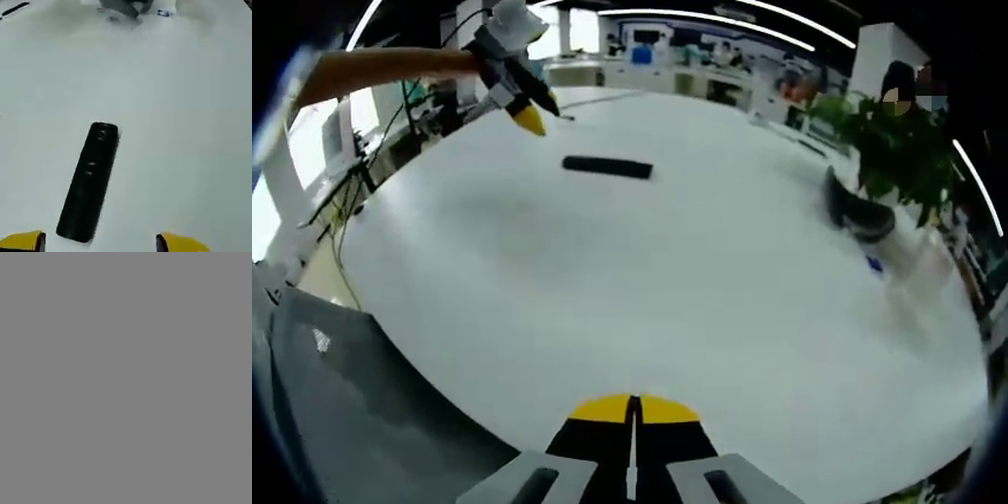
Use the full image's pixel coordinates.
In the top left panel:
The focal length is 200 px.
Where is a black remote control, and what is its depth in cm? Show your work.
Location: (89, 181)
Opposite edges: (74, 176), (107, 186)
Size in pixels = √((107 - 74)² + (186 - 176)²) = 34 px
True size ≈ 4.0 cm
Depth = focal length × true size / size in pixels = 200 × 4.0 / 34 = 23.5 cm
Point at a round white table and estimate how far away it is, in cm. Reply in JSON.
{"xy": [188, 109], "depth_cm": 28.5}
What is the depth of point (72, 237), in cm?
18.9
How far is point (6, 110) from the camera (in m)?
0.311
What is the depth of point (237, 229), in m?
0.183
